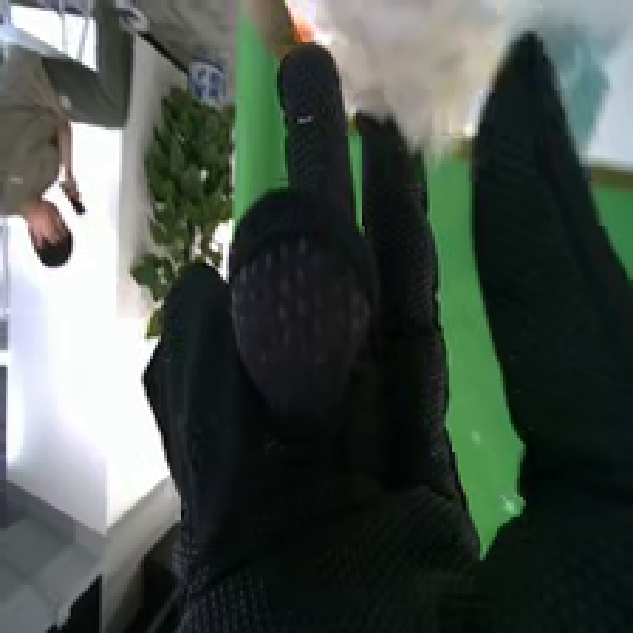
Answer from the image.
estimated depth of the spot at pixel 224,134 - 262 centimetres
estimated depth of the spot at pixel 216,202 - 270 centimetres
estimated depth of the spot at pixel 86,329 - 247 centimetres
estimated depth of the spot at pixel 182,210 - 260 centimetres
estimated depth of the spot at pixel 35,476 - 259 centimetres
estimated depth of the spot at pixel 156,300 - 272 centimetres
